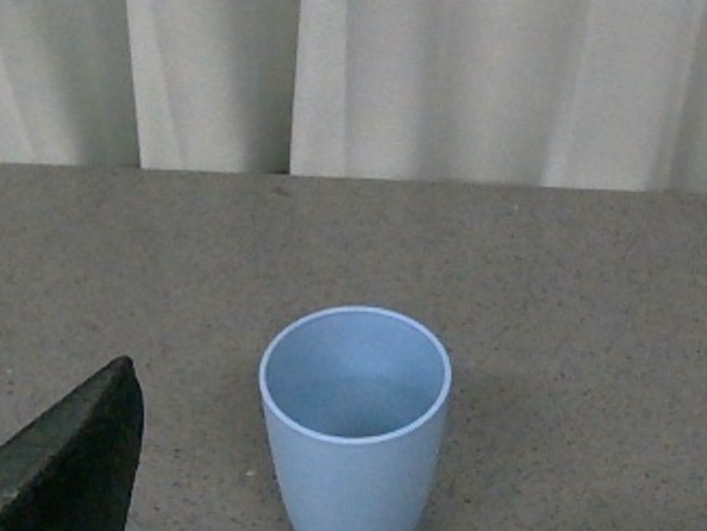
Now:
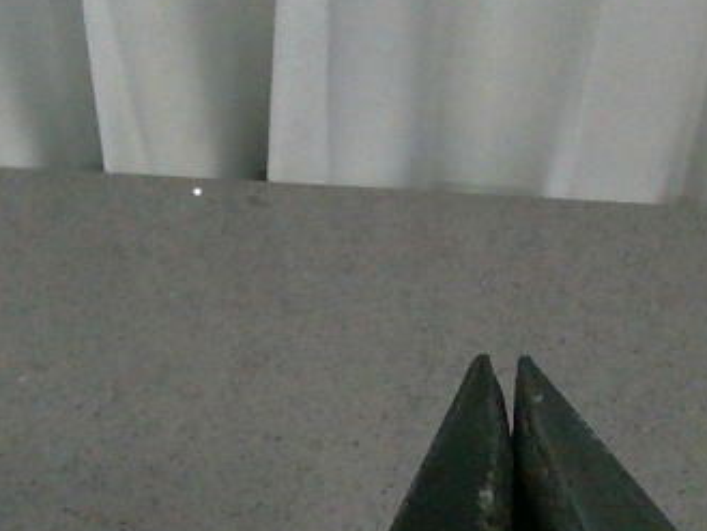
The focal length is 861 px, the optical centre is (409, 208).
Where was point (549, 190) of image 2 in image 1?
[545, 180]
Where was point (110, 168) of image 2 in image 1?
[146, 165]
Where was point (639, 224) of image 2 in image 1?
[629, 208]
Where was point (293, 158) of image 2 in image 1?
[314, 153]
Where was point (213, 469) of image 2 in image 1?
[254, 408]
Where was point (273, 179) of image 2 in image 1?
[296, 173]
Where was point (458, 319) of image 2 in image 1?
[467, 287]
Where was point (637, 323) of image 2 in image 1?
[627, 289]
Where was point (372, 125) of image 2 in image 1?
[386, 121]
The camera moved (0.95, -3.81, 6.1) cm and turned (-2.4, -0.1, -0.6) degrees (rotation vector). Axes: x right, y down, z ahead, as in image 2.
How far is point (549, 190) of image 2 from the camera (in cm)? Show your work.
In image 1: (545, 180)
Lens distortion: small
Corrected for the turn = (545, 180) rotated by (2.4, 0.1, 0.6) degrees = (547, 145)
Parallax in y = 145 - 190 = -45 px
Pixels from centre = 145 - 208 = -63 px
Depth = (focal length · move down - pixels from centre · move ahead) / parallax = (861 · (-3.81) - (-63) · 6.1) / (-45) = (-3280.41 - (-384.3)) / (-45) = -2896.11 / (-45) = 64.4 cm
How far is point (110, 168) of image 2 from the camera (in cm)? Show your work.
In image 1: (146, 165)
Lens distortion: small
Corrected for the turn = (146, 165) rotated by (2.4, 0.1, 0.6) degrees = (147, 126)
Parallax in y = 126 - 168 = -42 px
Pixels from centre = 126 - 208 = -82 px
Depth = (focal length · move down - pixels from centre · move ahead) / parallax = (861 · (-3.81) - (-82) · 6.1) / (-42) = (-3280.41 - (-500.2)) / (-42) = -2780.21 / (-42) = 66.2 cm
